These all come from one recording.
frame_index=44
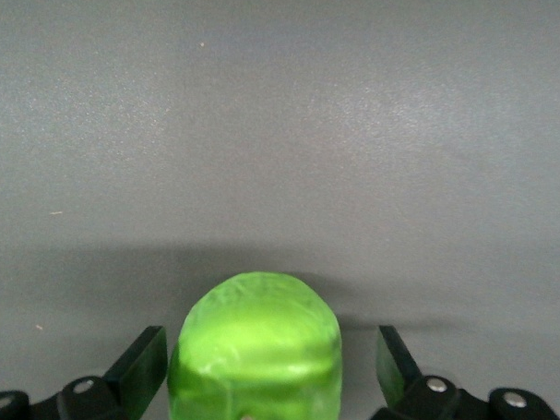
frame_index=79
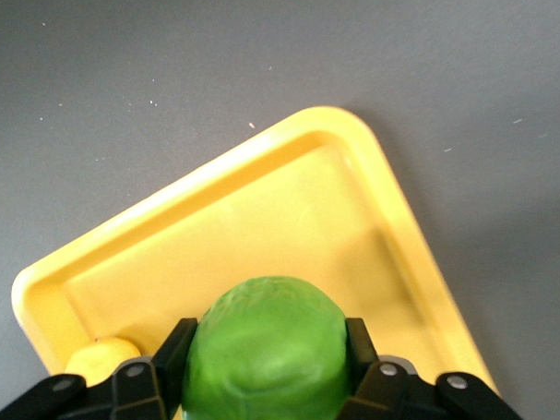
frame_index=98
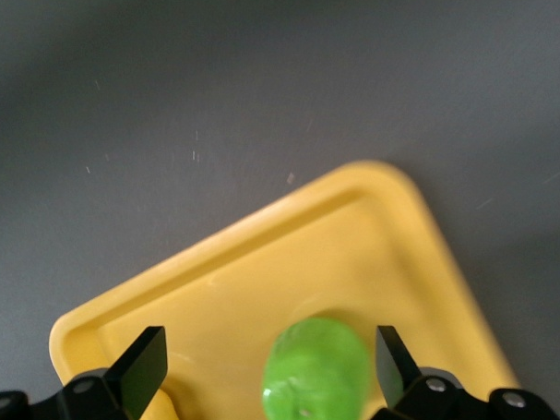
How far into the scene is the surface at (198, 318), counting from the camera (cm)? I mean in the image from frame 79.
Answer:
29.2 cm
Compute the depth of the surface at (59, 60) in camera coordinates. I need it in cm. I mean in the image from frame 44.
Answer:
18.2 cm
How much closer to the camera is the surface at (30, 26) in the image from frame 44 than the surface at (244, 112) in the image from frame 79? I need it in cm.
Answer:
7.5 cm
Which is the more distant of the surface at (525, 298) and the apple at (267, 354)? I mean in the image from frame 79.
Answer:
the surface at (525, 298)
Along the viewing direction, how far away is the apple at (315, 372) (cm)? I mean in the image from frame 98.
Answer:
19.8 cm
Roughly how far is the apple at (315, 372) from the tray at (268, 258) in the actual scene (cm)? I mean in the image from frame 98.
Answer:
9.7 cm
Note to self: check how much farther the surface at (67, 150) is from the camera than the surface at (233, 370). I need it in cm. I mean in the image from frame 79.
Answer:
17.5 cm
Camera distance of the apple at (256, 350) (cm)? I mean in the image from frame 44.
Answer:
11.8 cm
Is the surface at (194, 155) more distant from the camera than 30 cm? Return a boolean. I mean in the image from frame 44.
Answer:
false
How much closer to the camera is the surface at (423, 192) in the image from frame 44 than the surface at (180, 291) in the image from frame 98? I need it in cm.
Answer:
11.4 cm
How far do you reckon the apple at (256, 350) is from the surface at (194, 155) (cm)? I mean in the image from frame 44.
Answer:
10.4 cm
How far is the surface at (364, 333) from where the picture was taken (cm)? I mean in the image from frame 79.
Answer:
13.7 cm
